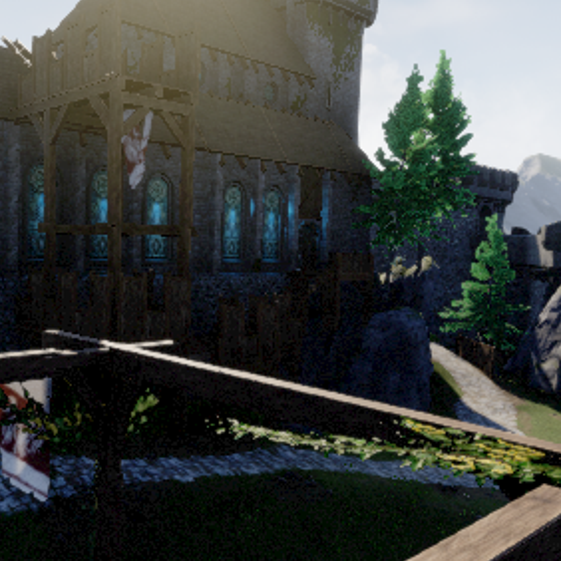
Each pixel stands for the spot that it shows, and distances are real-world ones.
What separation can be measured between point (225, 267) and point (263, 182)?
195 inches

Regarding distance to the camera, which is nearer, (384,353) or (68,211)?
(68,211)

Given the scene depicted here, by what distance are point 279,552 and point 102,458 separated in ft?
32.4

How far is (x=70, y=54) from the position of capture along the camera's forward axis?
19.8m

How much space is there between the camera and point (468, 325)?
51.2 m

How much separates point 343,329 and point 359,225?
686 cm

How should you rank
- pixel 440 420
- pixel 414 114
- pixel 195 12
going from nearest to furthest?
1. pixel 440 420
2. pixel 195 12
3. pixel 414 114

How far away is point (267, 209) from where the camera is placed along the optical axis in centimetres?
3480

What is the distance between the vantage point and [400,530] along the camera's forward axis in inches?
800

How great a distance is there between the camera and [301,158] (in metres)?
36.2

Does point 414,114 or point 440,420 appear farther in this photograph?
point 414,114

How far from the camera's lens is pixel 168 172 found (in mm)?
29140

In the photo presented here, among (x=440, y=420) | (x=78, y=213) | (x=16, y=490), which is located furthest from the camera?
(x=78, y=213)

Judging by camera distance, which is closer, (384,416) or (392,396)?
(384,416)

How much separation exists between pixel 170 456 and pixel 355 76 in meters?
33.4

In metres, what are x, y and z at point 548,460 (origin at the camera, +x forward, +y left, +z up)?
(5.21, -1.91, -1.34)

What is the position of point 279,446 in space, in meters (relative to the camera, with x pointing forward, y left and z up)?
(23.49, 0.18, -6.04)

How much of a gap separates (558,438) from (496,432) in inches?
1315

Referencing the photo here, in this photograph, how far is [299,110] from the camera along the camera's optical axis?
4100 centimetres

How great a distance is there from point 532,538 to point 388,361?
110ft

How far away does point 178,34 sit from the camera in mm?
21080

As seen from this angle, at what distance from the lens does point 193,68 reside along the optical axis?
20706 millimetres

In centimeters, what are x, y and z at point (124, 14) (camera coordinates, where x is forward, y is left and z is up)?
(2989, 755, 1273)
